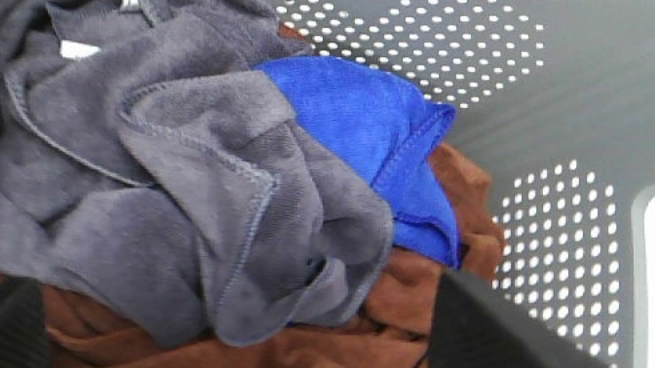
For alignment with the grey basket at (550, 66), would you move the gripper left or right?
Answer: right
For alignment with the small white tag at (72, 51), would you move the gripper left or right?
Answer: left
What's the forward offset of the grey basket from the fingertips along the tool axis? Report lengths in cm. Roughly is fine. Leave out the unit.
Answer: 25
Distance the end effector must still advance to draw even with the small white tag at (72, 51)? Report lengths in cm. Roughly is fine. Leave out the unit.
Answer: 21
